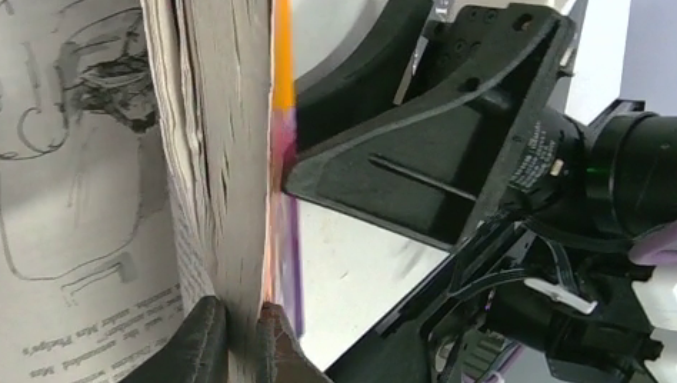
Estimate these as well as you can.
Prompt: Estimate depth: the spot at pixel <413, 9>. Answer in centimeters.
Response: 29.7

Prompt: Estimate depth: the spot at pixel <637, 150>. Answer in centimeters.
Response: 29.4

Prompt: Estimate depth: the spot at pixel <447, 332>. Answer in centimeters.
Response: 48.9

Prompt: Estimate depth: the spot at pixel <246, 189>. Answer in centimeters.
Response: 13.0

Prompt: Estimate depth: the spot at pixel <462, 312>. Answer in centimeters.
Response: 49.8

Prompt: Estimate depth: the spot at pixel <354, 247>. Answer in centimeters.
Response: 37.7

